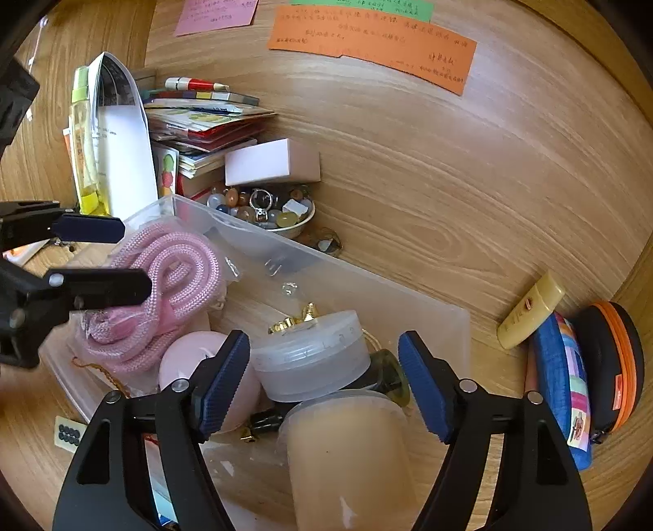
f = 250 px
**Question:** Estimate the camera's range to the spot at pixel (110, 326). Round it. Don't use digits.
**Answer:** ten centimetres

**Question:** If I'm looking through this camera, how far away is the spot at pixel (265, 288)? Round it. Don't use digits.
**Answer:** twenty-two centimetres

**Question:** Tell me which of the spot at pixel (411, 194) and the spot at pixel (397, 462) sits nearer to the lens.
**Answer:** the spot at pixel (397, 462)

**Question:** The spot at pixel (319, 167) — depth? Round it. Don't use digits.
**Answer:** twenty-five centimetres

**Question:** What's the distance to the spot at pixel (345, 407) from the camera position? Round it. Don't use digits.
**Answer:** ten centimetres

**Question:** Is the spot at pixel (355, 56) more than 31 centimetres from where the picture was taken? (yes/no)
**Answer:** no

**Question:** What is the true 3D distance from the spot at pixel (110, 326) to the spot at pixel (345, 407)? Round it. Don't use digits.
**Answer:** thirteen centimetres

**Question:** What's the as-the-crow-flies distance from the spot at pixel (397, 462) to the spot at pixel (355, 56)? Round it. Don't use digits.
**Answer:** thirty centimetres

